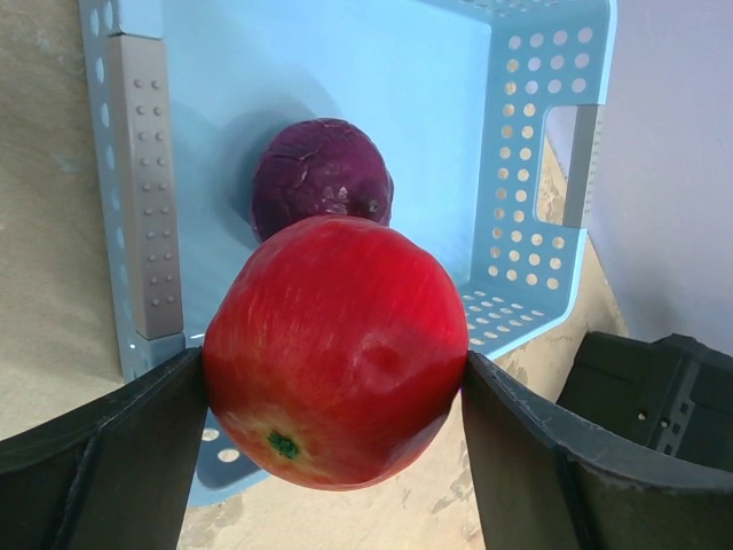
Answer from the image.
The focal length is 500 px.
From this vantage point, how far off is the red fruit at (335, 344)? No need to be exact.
11 cm
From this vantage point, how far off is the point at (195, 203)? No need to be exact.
22 cm
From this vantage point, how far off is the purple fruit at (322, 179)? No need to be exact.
21 cm
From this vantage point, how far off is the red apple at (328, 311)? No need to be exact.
12 cm
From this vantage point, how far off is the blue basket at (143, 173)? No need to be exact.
13 cm
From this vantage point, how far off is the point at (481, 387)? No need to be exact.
12 cm
